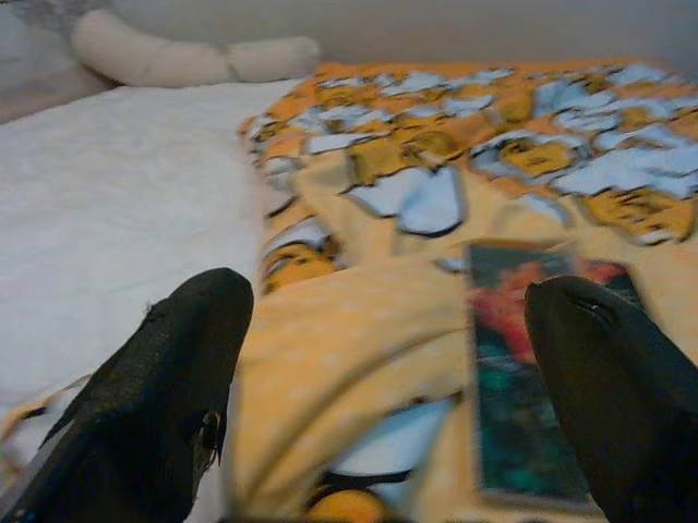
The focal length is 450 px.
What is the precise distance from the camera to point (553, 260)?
0.375m

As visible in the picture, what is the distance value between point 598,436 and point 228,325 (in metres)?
0.069

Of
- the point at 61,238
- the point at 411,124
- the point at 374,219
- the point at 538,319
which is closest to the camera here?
the point at 538,319

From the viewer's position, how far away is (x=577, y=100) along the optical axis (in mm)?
851

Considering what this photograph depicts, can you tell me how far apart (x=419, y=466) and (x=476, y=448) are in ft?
0.116

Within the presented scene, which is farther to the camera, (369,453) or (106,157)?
(106,157)

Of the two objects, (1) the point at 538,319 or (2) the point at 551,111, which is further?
(2) the point at 551,111

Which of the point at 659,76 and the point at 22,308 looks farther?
the point at 659,76

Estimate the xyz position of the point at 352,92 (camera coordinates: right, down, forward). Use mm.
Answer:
(1, -391, 1028)

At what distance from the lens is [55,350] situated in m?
0.404

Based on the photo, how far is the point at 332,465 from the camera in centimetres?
26.1

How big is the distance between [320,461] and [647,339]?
0.739 feet

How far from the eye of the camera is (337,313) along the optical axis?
1.055 ft

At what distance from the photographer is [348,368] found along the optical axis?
28.3cm

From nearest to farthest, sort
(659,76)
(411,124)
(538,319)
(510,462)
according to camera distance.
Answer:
(538,319)
(510,462)
(411,124)
(659,76)

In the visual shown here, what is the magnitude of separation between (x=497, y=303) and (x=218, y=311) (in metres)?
0.291

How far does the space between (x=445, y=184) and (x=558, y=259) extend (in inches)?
5.91

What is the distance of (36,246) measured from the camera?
22.23 inches

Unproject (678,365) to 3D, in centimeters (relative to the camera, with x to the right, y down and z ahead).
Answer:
(4.8, 1.5, 6.5)

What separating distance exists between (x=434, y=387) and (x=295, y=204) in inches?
9.84

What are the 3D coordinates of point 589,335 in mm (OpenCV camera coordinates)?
(41, 13, 78)

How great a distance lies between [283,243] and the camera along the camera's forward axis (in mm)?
416

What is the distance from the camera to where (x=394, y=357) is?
296 mm
